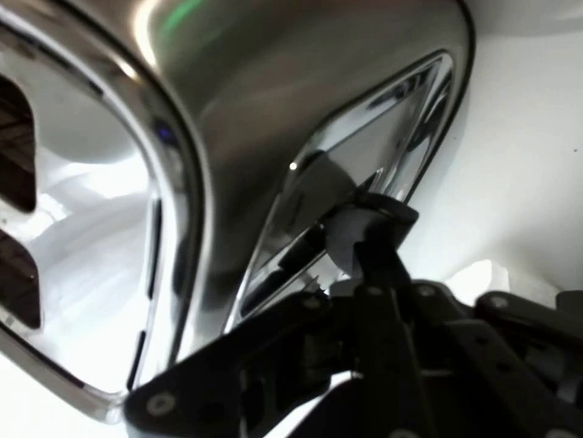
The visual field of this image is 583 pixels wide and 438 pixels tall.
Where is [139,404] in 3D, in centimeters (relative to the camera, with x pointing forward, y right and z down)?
(8.4, -2.9, 3.5)

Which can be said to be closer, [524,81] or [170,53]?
[170,53]

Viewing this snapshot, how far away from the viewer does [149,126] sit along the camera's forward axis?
0.08 m

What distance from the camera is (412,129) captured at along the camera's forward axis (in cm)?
18.7

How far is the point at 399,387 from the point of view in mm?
81

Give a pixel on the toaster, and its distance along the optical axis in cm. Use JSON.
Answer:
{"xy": [268, 79], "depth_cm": 9.9}

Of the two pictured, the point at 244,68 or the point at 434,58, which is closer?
the point at 244,68

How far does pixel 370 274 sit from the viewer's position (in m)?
0.14

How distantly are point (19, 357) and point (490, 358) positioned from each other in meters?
0.15

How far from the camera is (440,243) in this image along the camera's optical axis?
265mm

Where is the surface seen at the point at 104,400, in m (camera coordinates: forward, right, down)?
(0.145, -0.061, 0.059)

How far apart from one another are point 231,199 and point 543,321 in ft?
0.27

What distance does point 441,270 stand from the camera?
0.891 feet

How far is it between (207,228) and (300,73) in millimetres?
43

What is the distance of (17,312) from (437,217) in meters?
0.21

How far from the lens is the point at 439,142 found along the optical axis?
0.22 m

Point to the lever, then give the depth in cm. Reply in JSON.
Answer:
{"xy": [350, 227], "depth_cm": 16.7}

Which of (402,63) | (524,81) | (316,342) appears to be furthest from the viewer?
(524,81)

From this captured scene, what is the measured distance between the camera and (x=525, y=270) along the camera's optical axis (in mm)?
247
